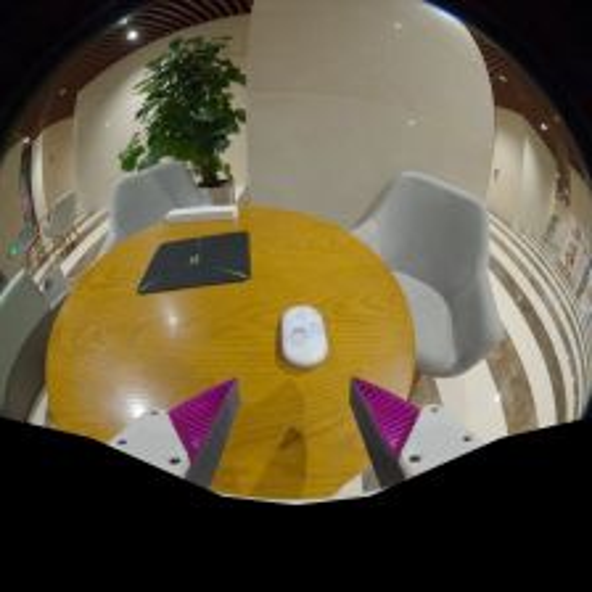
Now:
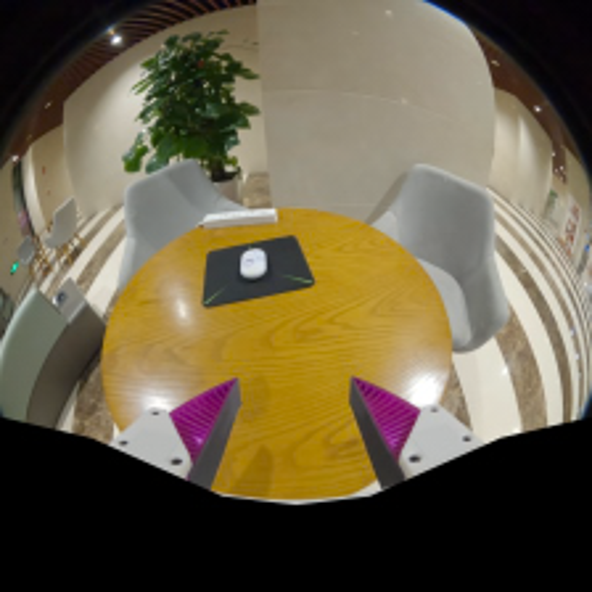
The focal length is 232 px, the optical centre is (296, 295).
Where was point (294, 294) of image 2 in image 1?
[224, 287]
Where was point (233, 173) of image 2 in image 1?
[225, 180]
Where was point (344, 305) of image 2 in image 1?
[276, 303]
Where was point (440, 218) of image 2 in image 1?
[427, 229]
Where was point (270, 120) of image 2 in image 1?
[253, 122]
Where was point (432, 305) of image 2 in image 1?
[392, 311]
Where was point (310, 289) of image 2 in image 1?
[244, 283]
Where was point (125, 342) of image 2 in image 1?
[70, 320]
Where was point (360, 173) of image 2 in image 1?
[343, 179]
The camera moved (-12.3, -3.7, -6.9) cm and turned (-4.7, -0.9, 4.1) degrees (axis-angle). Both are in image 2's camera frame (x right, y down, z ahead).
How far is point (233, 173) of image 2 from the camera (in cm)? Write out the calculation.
Match in image 1: (225, 180)
Lens distortion: too large to triangulate
Depth by eye ≈ 180.6 cm
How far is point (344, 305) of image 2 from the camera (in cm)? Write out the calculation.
Match in image 1: (276, 303)
Lens distortion: small
Without the rotation = (276, 303) rotated by (4.7, 0.9, -4.1) degrees = (280, 285)
Shift in x = 280 − 344 = -64 px
Pixels from centre = 280 − 296 = -16 px
Depth = (focal length × move right − pixels from centre × move ahead) / shift = (232 × (-12.3) − (-16) × (-6.9)) / (-64) = (-2853.6 − 110.4) / (-64) = -2964 / (-64) = 46.3 cm
